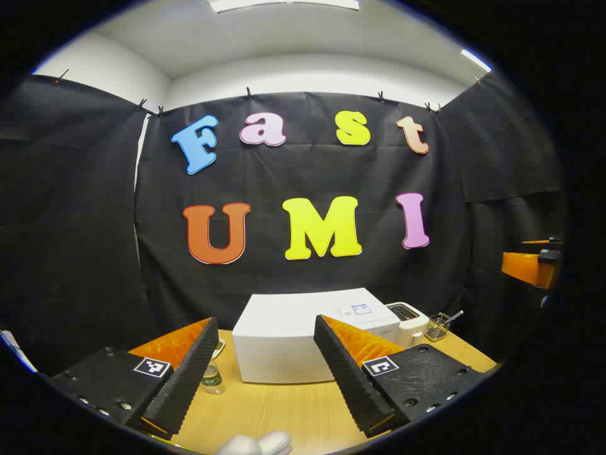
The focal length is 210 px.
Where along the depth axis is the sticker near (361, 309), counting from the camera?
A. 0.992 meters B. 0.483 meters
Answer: B.
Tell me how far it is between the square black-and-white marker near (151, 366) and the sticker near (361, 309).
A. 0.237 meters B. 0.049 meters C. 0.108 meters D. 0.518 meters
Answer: D.
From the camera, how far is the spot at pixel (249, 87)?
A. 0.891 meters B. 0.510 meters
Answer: A.
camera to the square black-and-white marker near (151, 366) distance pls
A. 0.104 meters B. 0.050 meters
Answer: B.
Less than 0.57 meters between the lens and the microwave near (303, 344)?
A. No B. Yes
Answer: B.
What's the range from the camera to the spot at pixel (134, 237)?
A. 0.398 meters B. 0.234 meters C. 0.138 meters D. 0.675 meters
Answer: D.
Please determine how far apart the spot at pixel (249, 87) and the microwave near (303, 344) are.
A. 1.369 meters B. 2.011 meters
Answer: A.
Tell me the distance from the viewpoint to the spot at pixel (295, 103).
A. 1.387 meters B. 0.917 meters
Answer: B.
